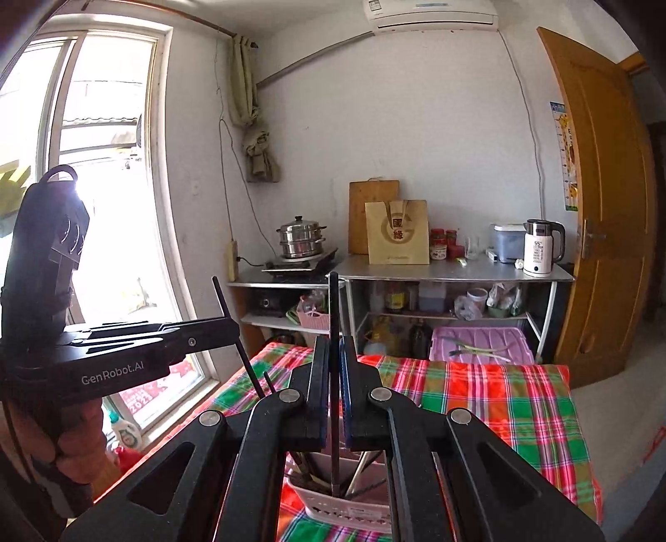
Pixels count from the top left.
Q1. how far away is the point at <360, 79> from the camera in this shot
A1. I'd estimate 124.2 centimeters.

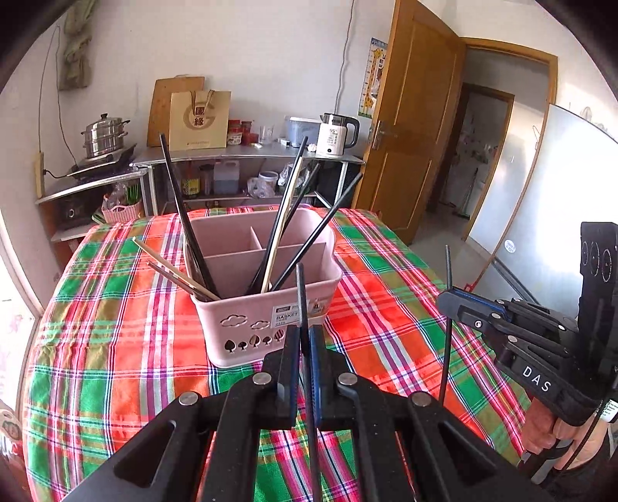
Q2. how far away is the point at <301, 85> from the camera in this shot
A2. I'd estimate 119.2 centimeters.

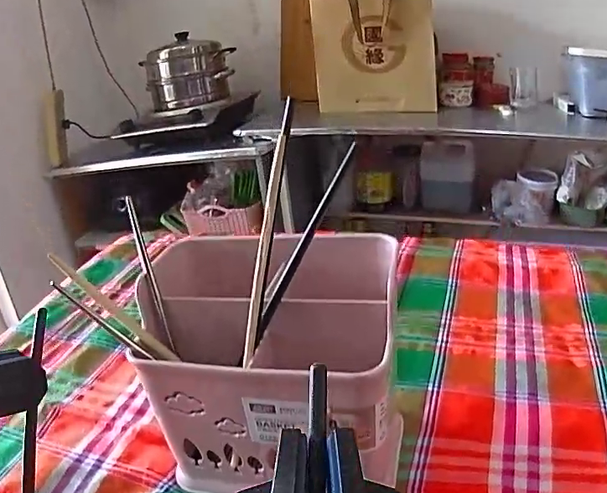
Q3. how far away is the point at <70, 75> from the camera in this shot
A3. I'd estimate 148.4 centimeters.

